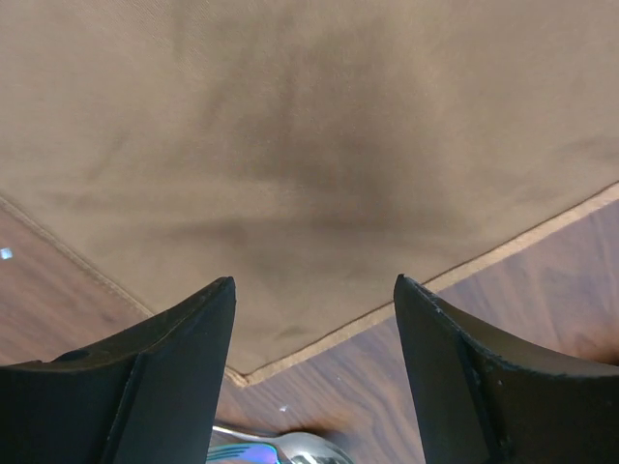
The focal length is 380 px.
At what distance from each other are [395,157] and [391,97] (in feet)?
0.07

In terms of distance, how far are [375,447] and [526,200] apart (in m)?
0.19

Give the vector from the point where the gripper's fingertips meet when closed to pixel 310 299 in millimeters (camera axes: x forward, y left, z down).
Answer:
(34, 2, 12)

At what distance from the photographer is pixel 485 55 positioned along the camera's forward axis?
129mm

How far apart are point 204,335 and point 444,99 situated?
0.11 m

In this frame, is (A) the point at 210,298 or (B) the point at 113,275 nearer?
(A) the point at 210,298

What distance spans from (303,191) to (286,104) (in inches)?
1.36

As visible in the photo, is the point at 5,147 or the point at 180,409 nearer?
the point at 180,409

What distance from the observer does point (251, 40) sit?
124 mm

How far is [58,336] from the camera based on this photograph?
19.3cm

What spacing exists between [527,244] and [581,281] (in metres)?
0.04

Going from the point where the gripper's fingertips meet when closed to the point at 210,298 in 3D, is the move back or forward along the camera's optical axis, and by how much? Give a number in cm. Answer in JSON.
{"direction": "back", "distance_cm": 2.9}

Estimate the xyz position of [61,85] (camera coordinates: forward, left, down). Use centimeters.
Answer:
(13.0, 8.8, -5.3)

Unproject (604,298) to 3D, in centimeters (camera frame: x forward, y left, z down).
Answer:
(19.0, -14.5, 3.0)

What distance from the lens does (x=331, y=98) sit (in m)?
0.14

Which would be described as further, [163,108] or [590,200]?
[590,200]

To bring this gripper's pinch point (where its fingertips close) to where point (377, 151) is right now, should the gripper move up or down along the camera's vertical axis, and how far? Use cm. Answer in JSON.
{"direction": "up", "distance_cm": 5.1}

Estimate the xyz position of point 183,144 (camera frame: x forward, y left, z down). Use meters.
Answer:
(0.142, 0.050, -0.035)

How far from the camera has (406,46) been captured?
0.415ft

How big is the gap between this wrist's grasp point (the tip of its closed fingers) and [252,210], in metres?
0.04

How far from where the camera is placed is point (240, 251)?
0.17 m

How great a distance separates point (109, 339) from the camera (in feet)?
0.28

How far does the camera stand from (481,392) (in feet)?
0.25

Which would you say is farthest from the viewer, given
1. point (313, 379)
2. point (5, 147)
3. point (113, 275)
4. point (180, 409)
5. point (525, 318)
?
point (313, 379)

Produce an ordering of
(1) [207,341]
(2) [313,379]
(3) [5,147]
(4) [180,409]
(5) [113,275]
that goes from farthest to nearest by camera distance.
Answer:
(2) [313,379] → (5) [113,275] → (3) [5,147] → (1) [207,341] → (4) [180,409]

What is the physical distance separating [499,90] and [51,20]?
0.496 ft

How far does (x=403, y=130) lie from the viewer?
0.14 meters
